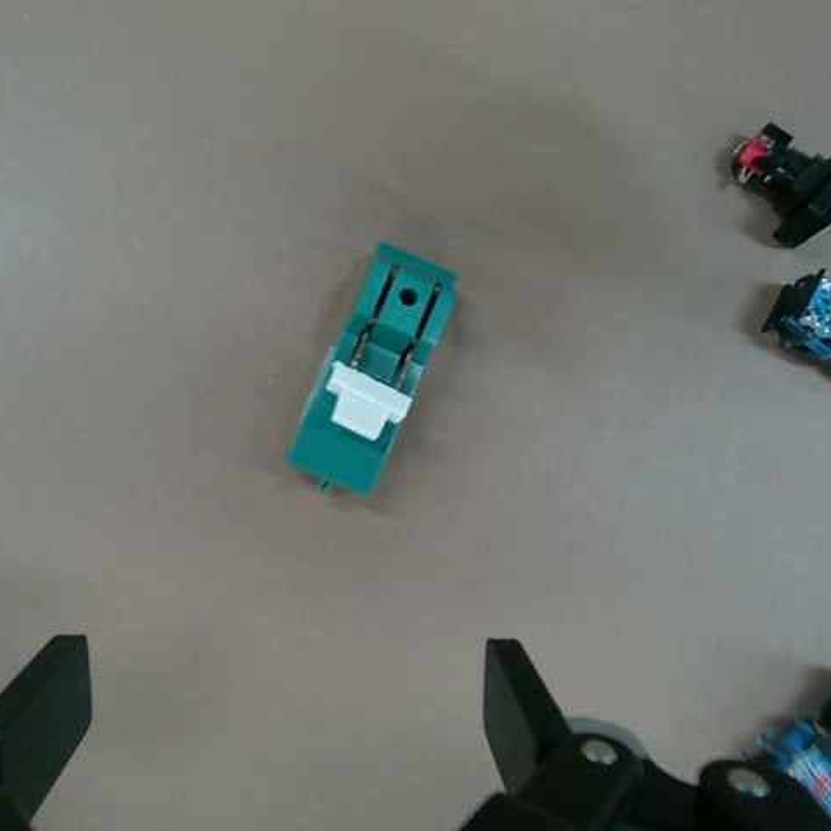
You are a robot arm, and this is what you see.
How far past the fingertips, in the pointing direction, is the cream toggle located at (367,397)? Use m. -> 0.143 m
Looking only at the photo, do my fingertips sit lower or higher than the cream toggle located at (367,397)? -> Lower
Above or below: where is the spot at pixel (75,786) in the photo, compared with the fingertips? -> Below
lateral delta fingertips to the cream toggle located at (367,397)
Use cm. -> Right by 2.7 cm
